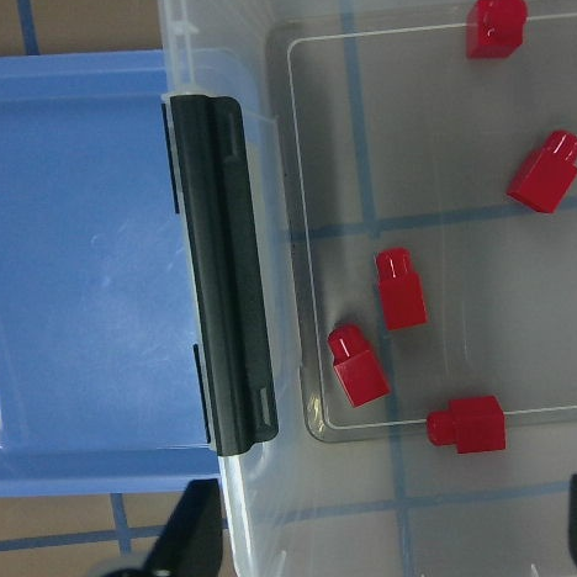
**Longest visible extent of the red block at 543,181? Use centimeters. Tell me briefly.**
It measures roughly 6.0 cm.

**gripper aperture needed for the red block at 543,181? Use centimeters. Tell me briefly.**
Around 3.6 cm across.

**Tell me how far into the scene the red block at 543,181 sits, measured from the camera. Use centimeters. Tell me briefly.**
Maybe 40.3 cm.

